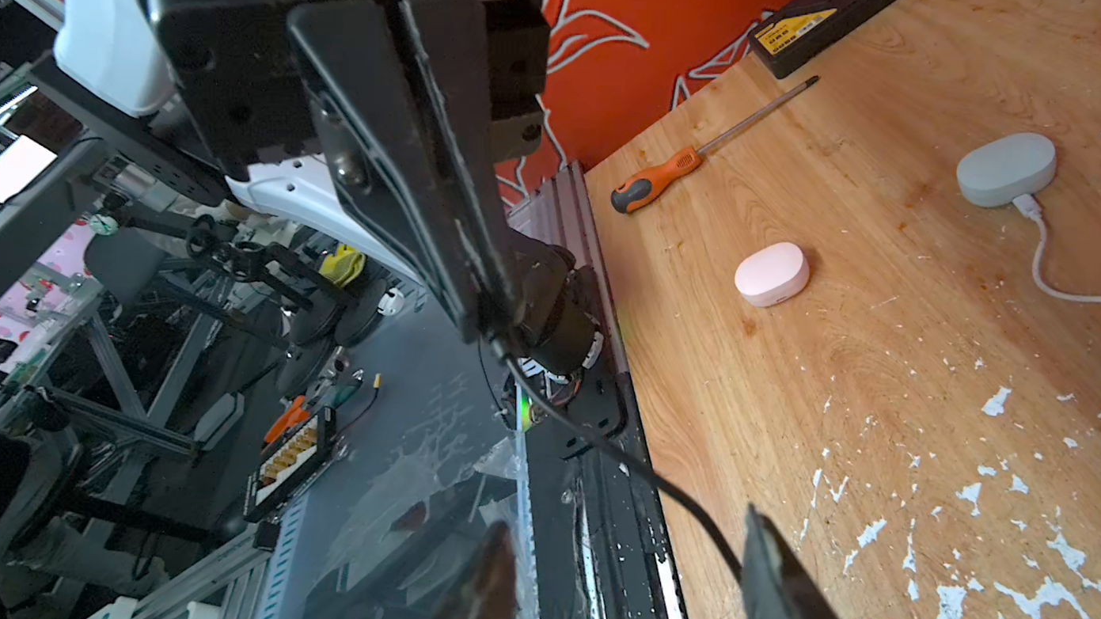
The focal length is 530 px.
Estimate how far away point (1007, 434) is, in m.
0.309
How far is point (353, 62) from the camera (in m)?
0.126
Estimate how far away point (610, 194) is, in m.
0.674
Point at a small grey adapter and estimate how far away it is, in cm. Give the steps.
Location: (1007, 168)
Endpoints: (996, 140), (1018, 195)
Apparent size = √((1018 − 996)² + (195 − 140)²) = 59 px
True size ≈ 4.3 cm
Depth = focal length × true size / apparent size = 530 × 4.3 / 59 = 38.6 cm
